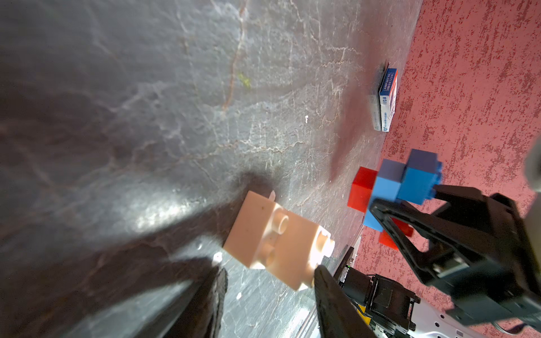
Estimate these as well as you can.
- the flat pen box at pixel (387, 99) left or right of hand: Right.
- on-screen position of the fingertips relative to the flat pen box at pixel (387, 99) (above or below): Below.
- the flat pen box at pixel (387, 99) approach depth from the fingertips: 29.7 cm.
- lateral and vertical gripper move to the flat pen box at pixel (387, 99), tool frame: Right by 21.4 cm and up by 3.7 cm.
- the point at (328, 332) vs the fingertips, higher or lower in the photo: Lower.
